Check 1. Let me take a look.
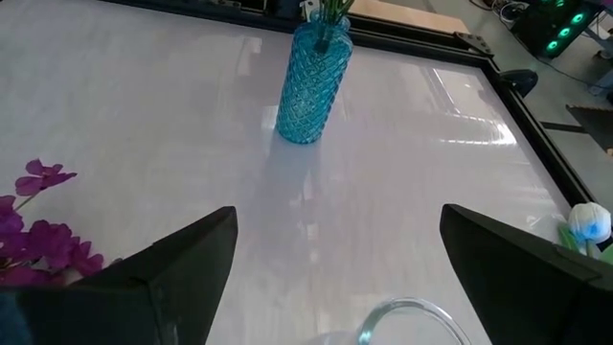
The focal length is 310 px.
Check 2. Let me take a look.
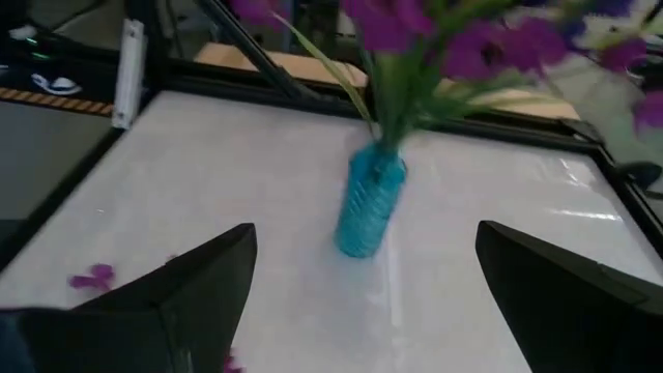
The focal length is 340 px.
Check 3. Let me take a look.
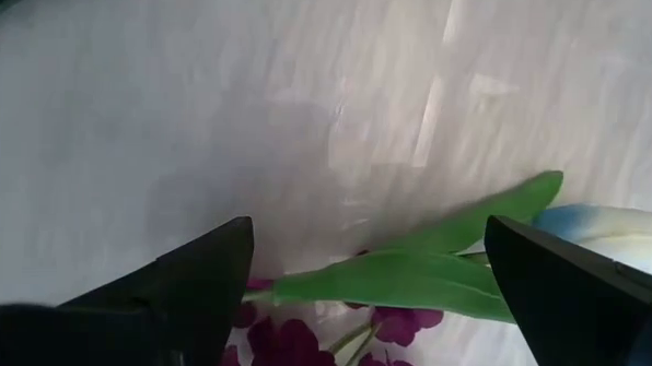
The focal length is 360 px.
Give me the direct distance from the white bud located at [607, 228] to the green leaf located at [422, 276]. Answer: Roughly 6.7 centimeters.
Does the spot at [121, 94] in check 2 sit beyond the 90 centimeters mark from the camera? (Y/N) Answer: N.
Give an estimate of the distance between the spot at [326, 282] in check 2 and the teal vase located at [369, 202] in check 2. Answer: Around 10.0 centimeters.
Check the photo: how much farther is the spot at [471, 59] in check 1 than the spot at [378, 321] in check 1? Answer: 30.2 centimeters.
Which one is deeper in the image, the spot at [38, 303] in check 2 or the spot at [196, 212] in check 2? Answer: The spot at [196, 212] in check 2 is farther.
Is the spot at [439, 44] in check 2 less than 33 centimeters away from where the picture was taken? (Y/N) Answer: Y.
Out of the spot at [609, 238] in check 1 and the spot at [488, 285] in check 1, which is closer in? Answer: The spot at [488, 285] in check 1 is closer.
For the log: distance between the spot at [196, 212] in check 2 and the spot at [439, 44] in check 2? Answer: Straight line: 31.6 centimeters.
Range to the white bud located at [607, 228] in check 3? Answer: Somewhere near 11.7 centimeters.
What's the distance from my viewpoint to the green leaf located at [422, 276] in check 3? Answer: 11.1 centimeters.
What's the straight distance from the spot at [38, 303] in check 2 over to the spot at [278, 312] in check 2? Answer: Roughly 21.1 centimeters.
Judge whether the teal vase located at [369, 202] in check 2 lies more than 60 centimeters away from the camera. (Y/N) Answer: N.
